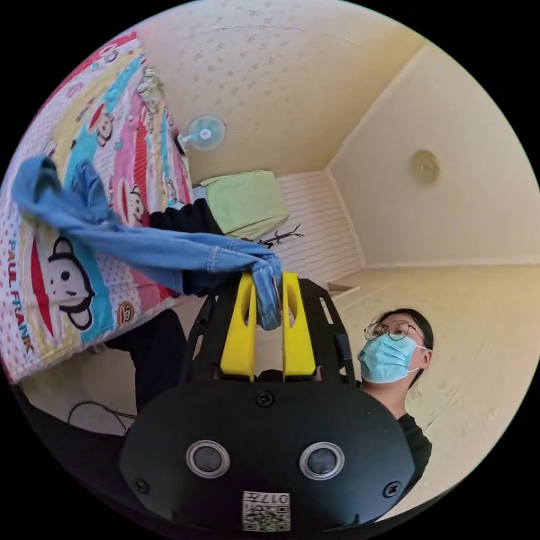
<question>I want to know how far pixel (389, 291) is from the camera. Answer in a sentence.</question>
<answer>The range from the camera to pixel (389, 291) is 4.8 ft.</answer>
<question>Please tell me the depth of pixel (272, 234) as seen from the camera. Answer in a sentence.</question>
<answer>In camera coordinates, pixel (272, 234) has a depth of 7.8 ft.</answer>
<question>What depth would a depth sensor at the camera report for pixel (232, 188)? Answer in a sentence.</question>
<answer>The scene depth at pixel (232, 188) is 6.6 ft.</answer>
<question>Need depth of pixel (376, 281) from the camera. Answer in a sentence.</question>
<answer>The estimated depth of pixel (376, 281) from the camera is 6.2 ft.</answer>
<question>How far is pixel (387, 232) from me, looking through this camera? Answer in a sentence.</question>
<answer>Measured from the camera, pixel (387, 232) is 6.6 ft away.</answer>
<question>Of pixel (158, 224) and pixel (219, 141), which sits deeper in the scene? Answer in a sentence.</question>
<answer>Of pixel (158, 224) and pixel (219, 141), the one farther from the camera is pixel (219, 141).</answer>
